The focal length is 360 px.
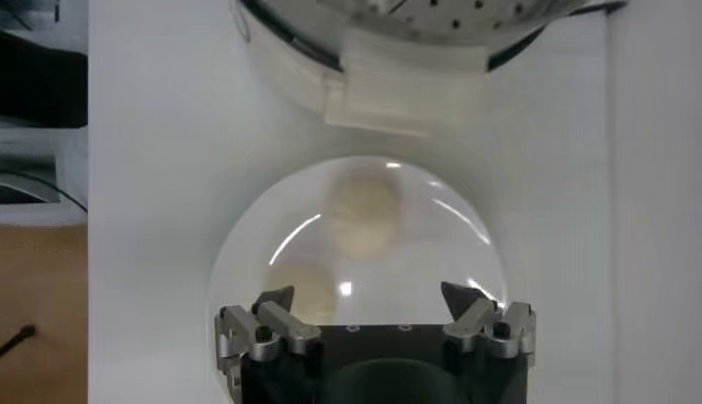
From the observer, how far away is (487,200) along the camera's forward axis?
1.374 feet

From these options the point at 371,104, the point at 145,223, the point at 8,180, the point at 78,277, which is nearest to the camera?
the point at 371,104

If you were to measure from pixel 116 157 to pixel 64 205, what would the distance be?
59.7 centimetres

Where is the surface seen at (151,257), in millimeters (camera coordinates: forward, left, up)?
(360, 203, -49)

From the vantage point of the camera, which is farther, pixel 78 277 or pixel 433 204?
pixel 78 277

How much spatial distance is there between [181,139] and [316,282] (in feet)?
0.66

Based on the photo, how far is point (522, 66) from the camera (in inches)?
16.88

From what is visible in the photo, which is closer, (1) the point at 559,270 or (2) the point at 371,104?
(2) the point at 371,104

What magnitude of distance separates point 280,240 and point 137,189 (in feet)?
0.50

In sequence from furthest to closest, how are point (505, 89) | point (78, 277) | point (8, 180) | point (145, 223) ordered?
point (78, 277)
point (8, 180)
point (505, 89)
point (145, 223)

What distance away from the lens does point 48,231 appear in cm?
97.2

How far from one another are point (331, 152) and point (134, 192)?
20.4cm

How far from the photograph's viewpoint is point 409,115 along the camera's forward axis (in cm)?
21.1

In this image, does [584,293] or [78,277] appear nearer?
[584,293]

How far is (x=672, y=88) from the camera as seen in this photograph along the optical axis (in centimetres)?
38.6

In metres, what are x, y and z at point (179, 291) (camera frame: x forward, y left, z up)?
(0.363, 0.176, -0.083)

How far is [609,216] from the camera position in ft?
1.46

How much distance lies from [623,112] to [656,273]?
195 mm

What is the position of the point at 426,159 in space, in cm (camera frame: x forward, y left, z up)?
(40.8, -8.2, 5.5)

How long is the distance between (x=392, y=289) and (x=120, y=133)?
32.3 cm

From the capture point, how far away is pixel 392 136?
403 mm

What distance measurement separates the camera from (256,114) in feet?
1.25

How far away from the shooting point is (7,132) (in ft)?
2.47
